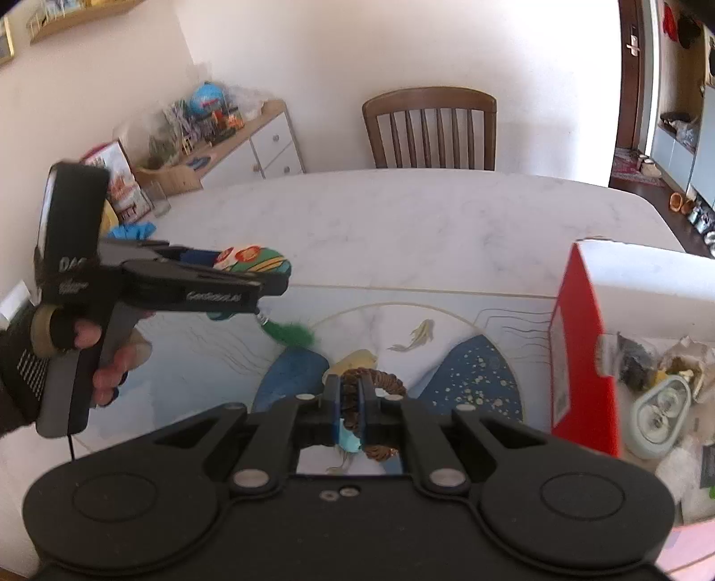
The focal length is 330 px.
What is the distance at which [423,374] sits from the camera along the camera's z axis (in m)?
0.30

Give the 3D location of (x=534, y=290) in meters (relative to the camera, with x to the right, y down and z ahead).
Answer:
(0.205, -0.017, 0.332)

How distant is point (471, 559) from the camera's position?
0.118ft

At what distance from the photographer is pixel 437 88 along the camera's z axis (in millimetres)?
904

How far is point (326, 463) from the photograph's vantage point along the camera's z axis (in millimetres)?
256

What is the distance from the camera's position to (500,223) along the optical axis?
42.0 cm

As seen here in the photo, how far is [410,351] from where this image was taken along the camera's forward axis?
316 millimetres

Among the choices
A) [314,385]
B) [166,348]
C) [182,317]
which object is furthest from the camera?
[182,317]

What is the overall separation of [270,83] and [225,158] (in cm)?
49.9

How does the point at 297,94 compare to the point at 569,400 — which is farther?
the point at 297,94

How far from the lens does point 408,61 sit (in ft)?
2.99

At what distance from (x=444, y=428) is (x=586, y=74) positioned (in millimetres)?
1326

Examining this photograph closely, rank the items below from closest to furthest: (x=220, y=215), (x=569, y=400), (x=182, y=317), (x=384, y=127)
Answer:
(x=569, y=400) < (x=182, y=317) < (x=220, y=215) < (x=384, y=127)

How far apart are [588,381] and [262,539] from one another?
212mm

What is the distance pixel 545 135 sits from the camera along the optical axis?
3.178ft

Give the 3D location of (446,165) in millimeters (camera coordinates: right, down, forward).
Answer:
(354, -522, 1124)

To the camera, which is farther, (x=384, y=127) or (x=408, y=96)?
(x=384, y=127)

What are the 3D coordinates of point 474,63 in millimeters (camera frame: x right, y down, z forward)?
(421, -824, 855)

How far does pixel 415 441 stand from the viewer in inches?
2.83

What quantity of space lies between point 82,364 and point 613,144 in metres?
1.54

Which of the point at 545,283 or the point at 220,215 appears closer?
the point at 545,283

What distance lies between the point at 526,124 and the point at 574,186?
73.5cm

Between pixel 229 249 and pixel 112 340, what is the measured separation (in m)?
0.13
